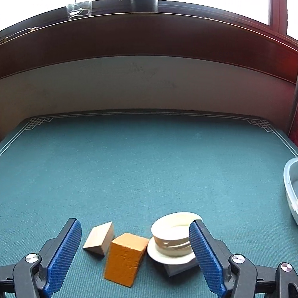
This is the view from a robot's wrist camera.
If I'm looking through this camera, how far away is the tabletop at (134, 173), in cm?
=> 27.9 centimetres
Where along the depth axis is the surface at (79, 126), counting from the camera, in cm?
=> 42.1 centimetres
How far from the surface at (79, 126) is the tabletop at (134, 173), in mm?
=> 224 millimetres
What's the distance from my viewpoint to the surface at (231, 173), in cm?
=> 28.3 centimetres
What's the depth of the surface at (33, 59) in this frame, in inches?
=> 15.4 inches
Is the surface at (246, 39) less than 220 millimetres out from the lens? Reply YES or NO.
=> NO
